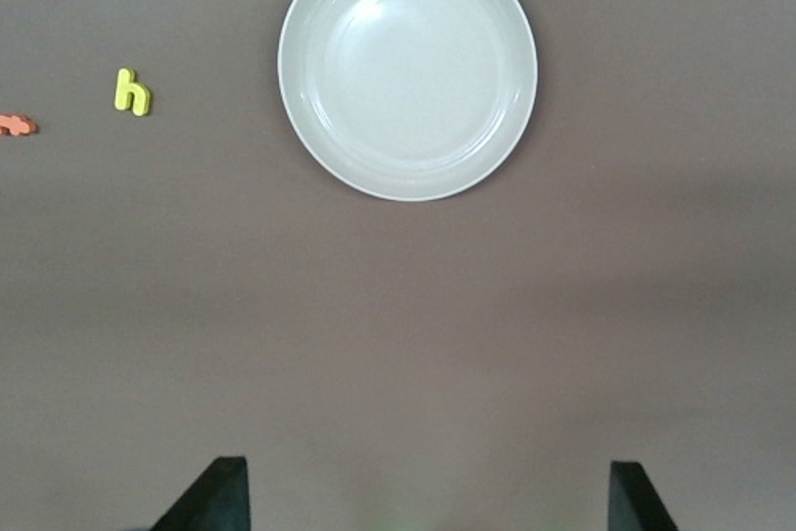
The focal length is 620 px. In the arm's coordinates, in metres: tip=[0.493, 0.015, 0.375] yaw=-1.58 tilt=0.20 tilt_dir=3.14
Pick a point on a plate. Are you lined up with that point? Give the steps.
Plate: pixel (409, 59)
Going straight down, the gripper lands at: (455, 189)
Gap right in the picture ≈ -0.034 m
Gap up in the picture ≈ 0.102 m
Picture right, in the arm's axes = (cos(yaw), sin(yaw)) = (cos(-1.58), sin(-1.58)) = (-0.009, -1.000)
Picture up, in the arm's axes = (-sin(yaw), cos(yaw)) = (1.000, -0.009)
Move = gap right × picture right + gap up × picture up = -0.034 × (-0.009, -1.000) + 0.102 × (1.000, -0.009) = (0.102, 0.033) m
Goal = tip + move = (0.493, 0.015) + (0.102, 0.033) = (0.595, 0.048) m
Distance to move = √(0.102² + 0.033²) = 0.107 m
Lined up (within 0.02 m)? 0.107 ≥ 0.02, so no
